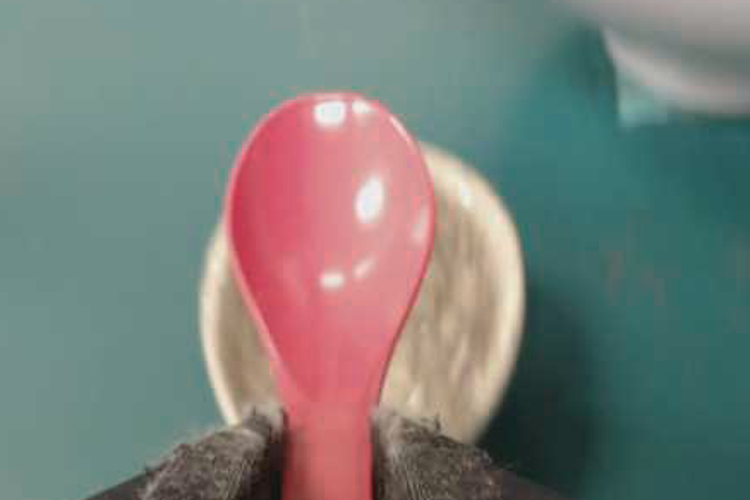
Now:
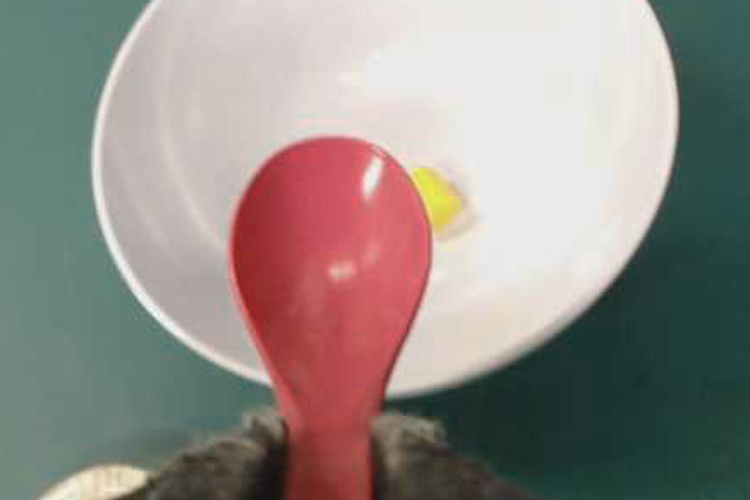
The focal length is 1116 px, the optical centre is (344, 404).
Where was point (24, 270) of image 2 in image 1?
[269, 38]
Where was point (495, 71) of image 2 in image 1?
out of view
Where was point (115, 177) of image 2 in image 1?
out of view
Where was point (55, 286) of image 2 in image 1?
[304, 52]
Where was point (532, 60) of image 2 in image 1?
out of view
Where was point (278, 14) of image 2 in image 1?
out of view
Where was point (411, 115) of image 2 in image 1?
out of view
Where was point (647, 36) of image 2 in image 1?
out of view
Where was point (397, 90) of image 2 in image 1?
out of view
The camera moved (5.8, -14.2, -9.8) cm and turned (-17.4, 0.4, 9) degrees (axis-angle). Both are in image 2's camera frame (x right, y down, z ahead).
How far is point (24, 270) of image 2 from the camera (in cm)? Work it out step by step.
Same point in image 1: (269, 38)
Lens distortion: small
Corrected for the turn = (269, 38) rotated by (17.4, -0.4, -9) degrees = (153, -371)
Shift in y = -371 − 270 = -641 px
Pixels from centre = -371 − 404 = -775 px
Depth = (focal length × move down − pixels from centre × move ahead) / shift = (1116 × (-14.2) − (-775) × (-9.8)) / (-641) = (-15847.2 − 7595) / (-641) = -23442.2 / (-641) = 36.6 cm
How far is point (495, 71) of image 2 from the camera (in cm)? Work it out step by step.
Same point in image 1: out of view, so can't triangulate
Depth by eye ≈ 34.1 cm
